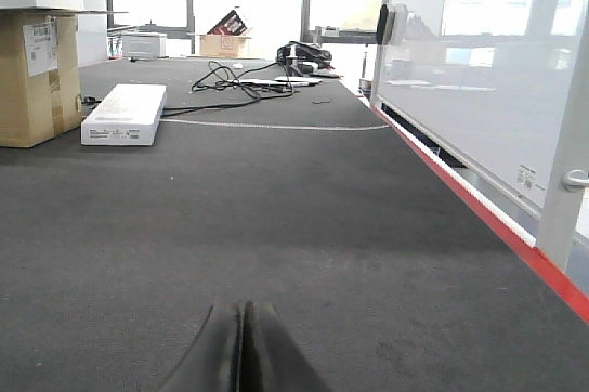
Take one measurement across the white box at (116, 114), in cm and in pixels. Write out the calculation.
Real span: about 14.5 cm
Opposite edges: (90, 114), (160, 115)
Span in the image = sqrt((160 - 90)^2 + (115 - 114)^2) = 70 px
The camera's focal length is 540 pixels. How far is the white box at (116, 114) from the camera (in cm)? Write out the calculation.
Depth = focal length * real span / span in the image = 540 * 14.5 / 70 = 111.9 cm
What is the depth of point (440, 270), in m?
0.580
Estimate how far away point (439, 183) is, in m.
0.880
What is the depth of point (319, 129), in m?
1.274
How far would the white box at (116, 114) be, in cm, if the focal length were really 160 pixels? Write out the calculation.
Depth = focal length * real span / span in the image = 160 * 14.5 / 70 = 33.1 cm
